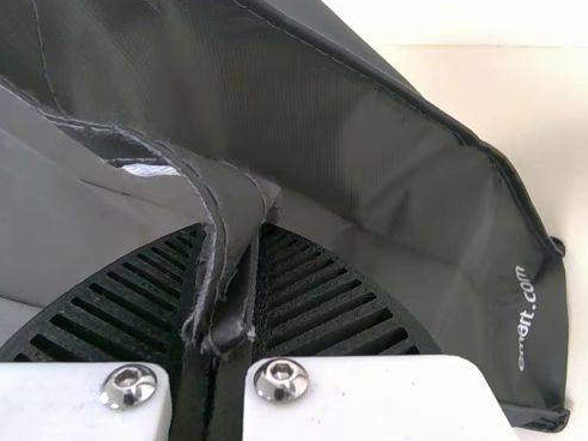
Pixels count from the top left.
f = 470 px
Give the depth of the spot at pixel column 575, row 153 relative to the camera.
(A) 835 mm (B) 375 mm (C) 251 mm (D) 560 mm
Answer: B
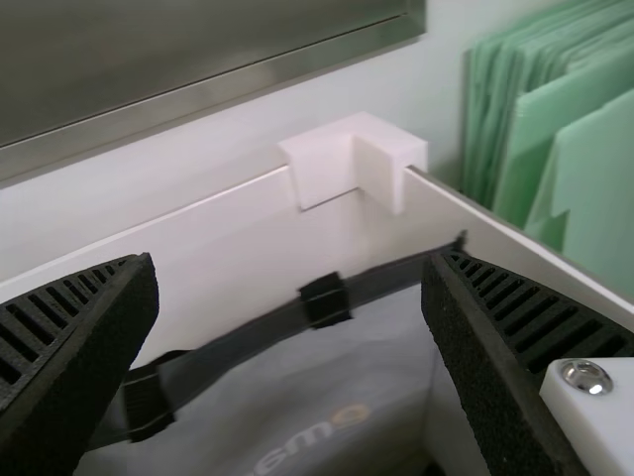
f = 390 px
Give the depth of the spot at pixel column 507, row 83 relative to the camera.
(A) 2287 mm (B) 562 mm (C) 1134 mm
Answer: B
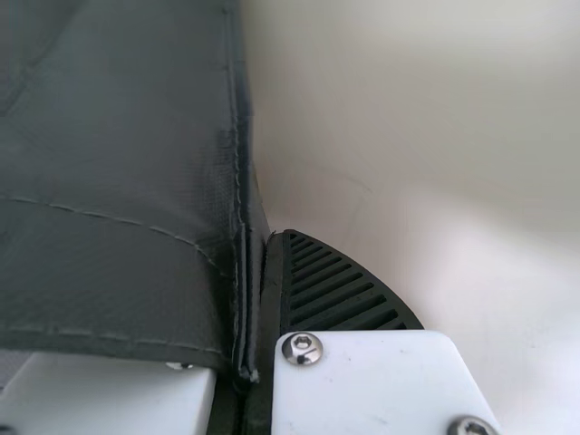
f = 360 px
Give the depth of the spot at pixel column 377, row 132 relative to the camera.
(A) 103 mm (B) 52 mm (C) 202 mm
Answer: C
